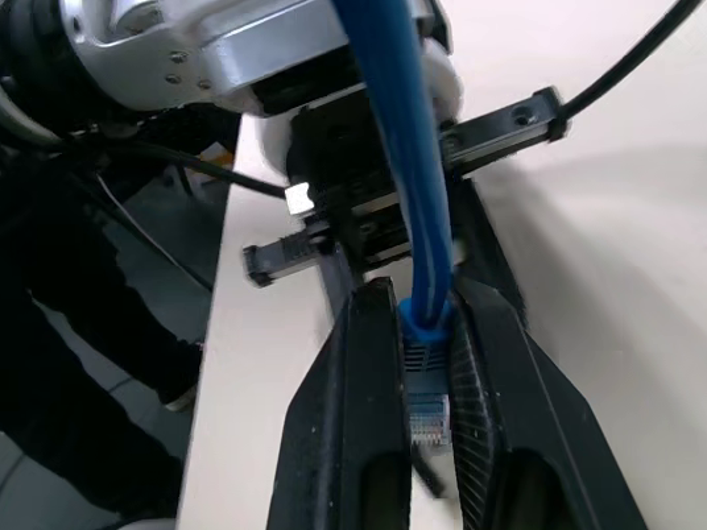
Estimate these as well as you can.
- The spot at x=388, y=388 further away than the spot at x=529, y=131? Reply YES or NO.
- NO.
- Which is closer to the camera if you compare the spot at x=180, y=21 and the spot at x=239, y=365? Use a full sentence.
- Of the spot at x=239, y=365 and the spot at x=180, y=21, the one nearer the lens is the spot at x=180, y=21.
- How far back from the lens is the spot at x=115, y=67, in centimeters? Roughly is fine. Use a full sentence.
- The spot at x=115, y=67 is at a depth of 18 cm.
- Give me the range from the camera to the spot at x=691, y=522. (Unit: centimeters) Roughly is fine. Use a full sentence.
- Measured from the camera, the spot at x=691, y=522 is 13 cm away.
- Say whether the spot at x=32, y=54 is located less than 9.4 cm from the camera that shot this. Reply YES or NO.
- NO.
